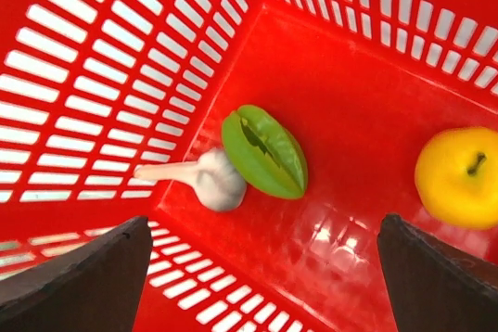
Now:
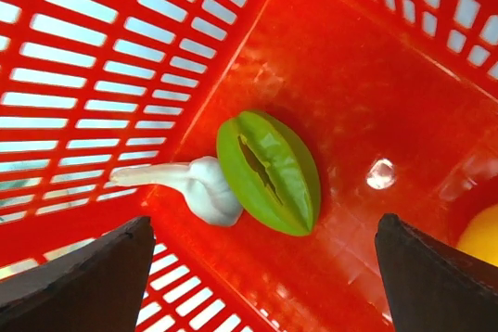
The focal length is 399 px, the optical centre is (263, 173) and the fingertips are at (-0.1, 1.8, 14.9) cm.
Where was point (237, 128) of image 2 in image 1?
[238, 116]
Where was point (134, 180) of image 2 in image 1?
[154, 175]
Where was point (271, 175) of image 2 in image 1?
[267, 147]
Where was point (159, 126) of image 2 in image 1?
[172, 132]
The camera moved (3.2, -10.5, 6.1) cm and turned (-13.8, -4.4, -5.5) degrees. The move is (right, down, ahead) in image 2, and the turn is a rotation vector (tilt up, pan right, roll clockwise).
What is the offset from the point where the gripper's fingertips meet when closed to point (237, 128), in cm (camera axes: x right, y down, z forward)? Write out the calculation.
Same point in image 1: (238, 116)
Lens distortion: small
Without the rotation = (238, 116) rotated by (13.8, 4.4, 5.5) degrees = (279, 12)
Disparity in y = 12 - 128 = -116 px
Pixels from centre = 12 - 173 = -161 px
Depth = (focal length × move down - pixels from centre × move ahead) / disparity = (399 × (-10.5) - (-161) × 6.1) / (-116) = (-4189.5 - (-982.1)) / (-116) = -3207.4 / (-116) = 27.7 cm
Right of the camera = (x - centre x) × depth / focal length = (237 - 263) × 27.7 / 399 = -1.8 cm
Down from the camera = (y - centre y) × depth / focal length = (128 - 173) × 27.7 / 399 = -3.1 cm
Offset = (right, down, depth) - fingertips = (-1.8, -3.1, 27.7) - (-0.1, 1.8, 14.9) = (-1.7, -4.9, 12.8) cm
Is that point where the fingertips would close? no
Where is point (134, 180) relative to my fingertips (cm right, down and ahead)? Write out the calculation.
Same point in image 1: (154, 175)
Lens distortion: small
Without the rotation = (154, 175) rotated by (13.8, 4.4, 5.5) degrees = (189, 69)
Disparity in y = 69 - 180 = -111 px
Pixels from centre = 69 - 173 = -104 px
Depth = (focal length × move down - pixels from centre × move ahead) / disparity = (399 × (-10.5) - (-104) × 6.1) / (-111) = (-4189.5 - (-634.4)) / (-111) = -3555.1 / (-111) = 32.0 cm
Right of the camera = (x - centre x) × depth / focal length = (134 - 263) × 32.0 / 399 = -10.3 cm
Down from the camera = (y - centre y) × depth / focal length = (180 - 173) × 32.0 / 399 = 0.6 cm
Offset = (right, down, depth) - fingertips = (-10.3, 0.6, 32.0) - (-0.1, 1.8, 14.9) = (-10.2, -1.2, 17.1) cm
Is that point where the fingertips would close? no
